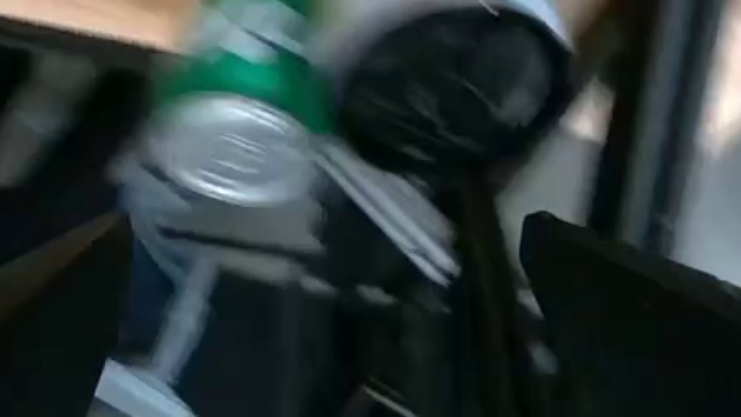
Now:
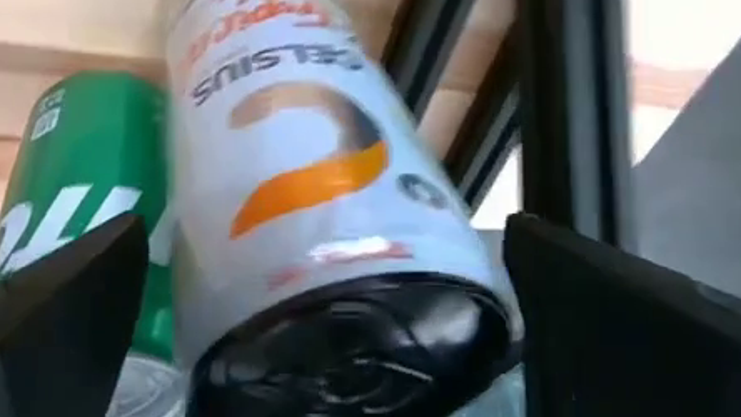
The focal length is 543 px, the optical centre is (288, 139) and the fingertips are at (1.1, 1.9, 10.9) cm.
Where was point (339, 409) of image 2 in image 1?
[436, 132]
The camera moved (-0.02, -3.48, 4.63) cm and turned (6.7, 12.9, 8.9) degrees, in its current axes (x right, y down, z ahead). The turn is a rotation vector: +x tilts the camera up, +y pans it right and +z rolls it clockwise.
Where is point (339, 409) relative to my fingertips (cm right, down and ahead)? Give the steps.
In image 1: (436, 132)
Lens distortion: small
Corrected for the turn = (436, 132) rotated by (-6.7, -12.9, -8.9) degrees = (313, 182)
Parallax in y = 182 - 409 = -227 px
Pixels from centre = 182 - 139 = 43 px
Depth = (focal length × move down - pixels from centre × move ahead) / parallax = (543 × (-3.48) - 43 × 4.63) / (-227) = (-1889.64 - 199.09) / (-227) = -2088.73 / (-227) = 9.2 cm
Right of the camera = (x - centre x) × depth / focal length = (339 - 288) × 9.2 / 543 = 0.9 cm
Down from the camera = (y - centre y) × depth / focal length = (409 - 139) × 9.2 / 543 = 4.6 cm
From the fingertips = (right, down, depth) - fingertips = (0.9, 4.6, 9.2) - (1.1, 1.9, 10.9) = (-0.2, 2.7, -1.7) cm
Between the fingers? no
